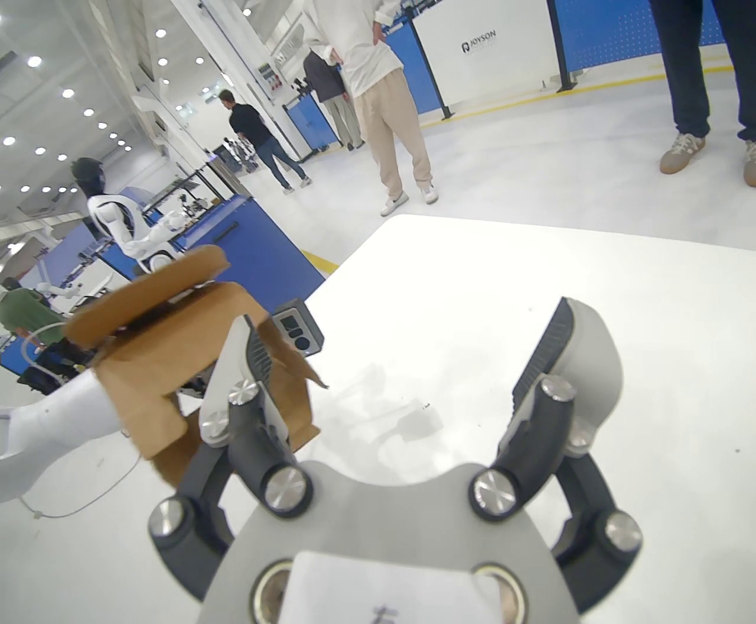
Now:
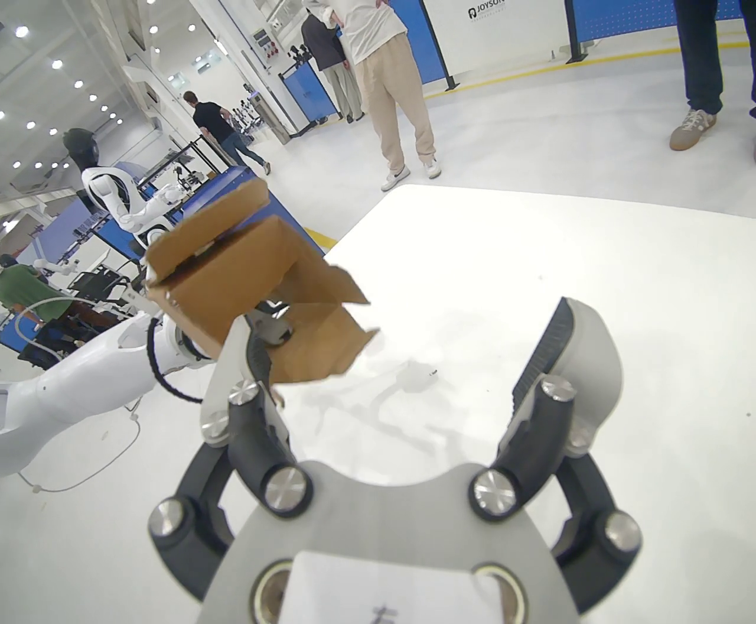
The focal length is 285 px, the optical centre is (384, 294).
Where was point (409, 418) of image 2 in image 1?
[404, 449]
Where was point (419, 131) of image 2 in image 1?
[416, 159]
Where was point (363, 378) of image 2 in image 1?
[359, 406]
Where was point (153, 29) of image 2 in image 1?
[162, 62]
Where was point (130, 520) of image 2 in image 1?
[124, 549]
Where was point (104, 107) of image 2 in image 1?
[113, 135]
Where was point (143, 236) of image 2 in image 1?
[146, 262]
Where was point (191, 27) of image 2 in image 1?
[199, 60]
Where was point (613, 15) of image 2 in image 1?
[600, 45]
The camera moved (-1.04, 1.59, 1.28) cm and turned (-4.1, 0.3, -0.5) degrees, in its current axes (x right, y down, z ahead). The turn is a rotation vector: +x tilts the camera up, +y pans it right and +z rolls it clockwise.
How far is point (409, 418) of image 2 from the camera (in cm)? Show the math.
Match in image 1: (404, 449)
Lens distortion: small
Corrected for the turn = (404, 449) rotated by (4.1, -0.3, 0.5) degrees = (401, 424)
Parallax in x = 401 - 409 = -8 px, too small to triangulate
Depth: about 37.1 cm
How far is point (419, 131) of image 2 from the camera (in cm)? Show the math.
Match in image 1: (416, 159)
Lens distortion: small
Corrected for the turn = (416, 159) rotated by (4.1, -0.3, 0.5) degrees = (417, 133)
Parallax in x = 417 - 419 = -2 px, too small to triangulate
Depth: about 187.2 cm
